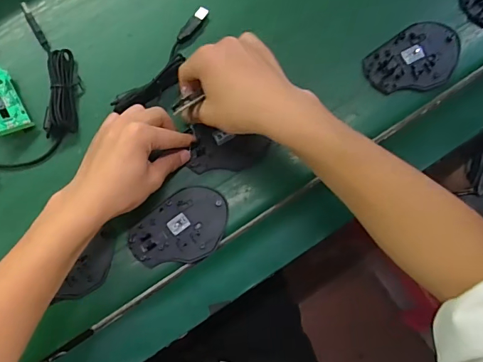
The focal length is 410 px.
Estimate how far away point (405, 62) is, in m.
0.47
